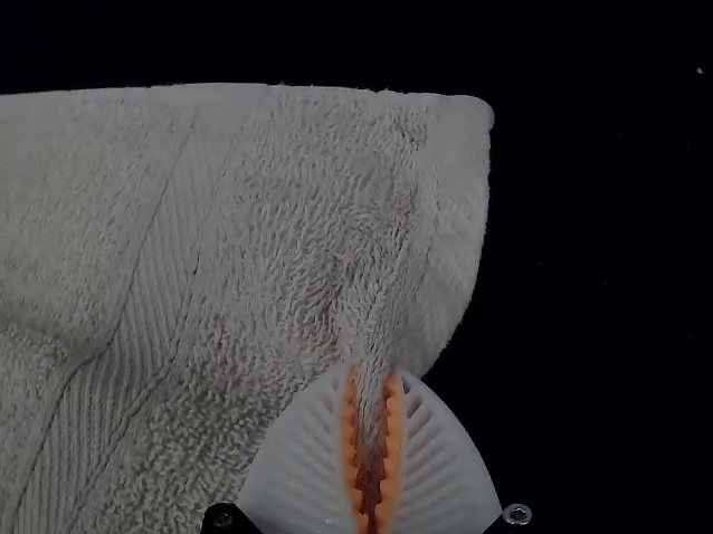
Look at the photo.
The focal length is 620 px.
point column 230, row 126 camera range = 16 cm
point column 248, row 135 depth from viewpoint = 15 cm
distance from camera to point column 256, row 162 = 15 cm
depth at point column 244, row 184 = 15 cm
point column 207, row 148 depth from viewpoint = 15 cm
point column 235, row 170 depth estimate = 15 cm
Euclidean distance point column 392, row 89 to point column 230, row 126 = 4 cm
